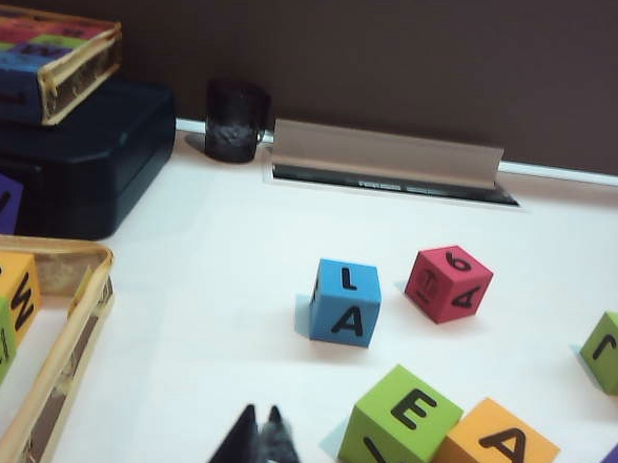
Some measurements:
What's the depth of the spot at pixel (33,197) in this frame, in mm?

I'd estimate 413 millimetres.

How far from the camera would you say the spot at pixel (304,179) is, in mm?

Somewhere near 673 millimetres.

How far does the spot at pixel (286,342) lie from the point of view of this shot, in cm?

About 38.9 centimetres from the camera.

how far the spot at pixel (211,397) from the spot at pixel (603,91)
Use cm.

About 76.3 centimetres apart.

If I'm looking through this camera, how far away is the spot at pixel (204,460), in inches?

11.5 inches or so.

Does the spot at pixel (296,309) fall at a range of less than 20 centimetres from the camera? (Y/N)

N

